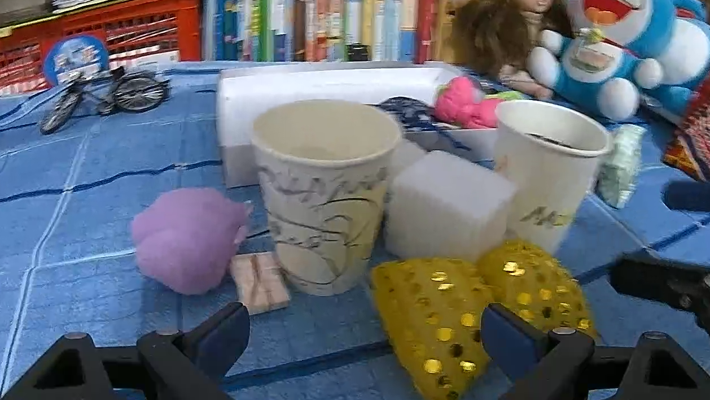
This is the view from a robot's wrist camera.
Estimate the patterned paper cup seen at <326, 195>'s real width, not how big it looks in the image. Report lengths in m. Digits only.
0.065
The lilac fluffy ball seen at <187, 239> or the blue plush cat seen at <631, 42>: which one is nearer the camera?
lilac fluffy ball
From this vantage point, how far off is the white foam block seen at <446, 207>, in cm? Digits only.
22.0
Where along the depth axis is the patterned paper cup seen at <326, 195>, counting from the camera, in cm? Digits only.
18.9
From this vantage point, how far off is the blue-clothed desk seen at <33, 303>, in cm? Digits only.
19.2
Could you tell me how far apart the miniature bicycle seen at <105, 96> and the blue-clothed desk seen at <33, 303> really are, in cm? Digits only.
34.7
